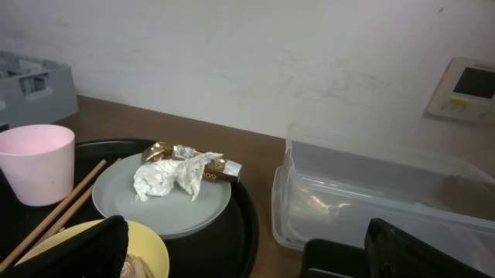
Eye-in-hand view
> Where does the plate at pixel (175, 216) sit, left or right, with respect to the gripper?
left
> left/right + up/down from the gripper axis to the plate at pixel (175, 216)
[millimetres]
left: 94 mm, then down: 162 mm
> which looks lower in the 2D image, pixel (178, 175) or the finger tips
the finger tips
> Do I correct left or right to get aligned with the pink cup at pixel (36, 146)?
left
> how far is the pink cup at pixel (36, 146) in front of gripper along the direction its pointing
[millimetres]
210 mm
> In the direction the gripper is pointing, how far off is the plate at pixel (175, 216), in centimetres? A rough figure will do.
19 cm
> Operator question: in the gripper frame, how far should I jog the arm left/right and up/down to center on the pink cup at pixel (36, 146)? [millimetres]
left: 267 mm, then down: 69 mm
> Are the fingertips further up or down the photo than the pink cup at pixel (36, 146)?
down
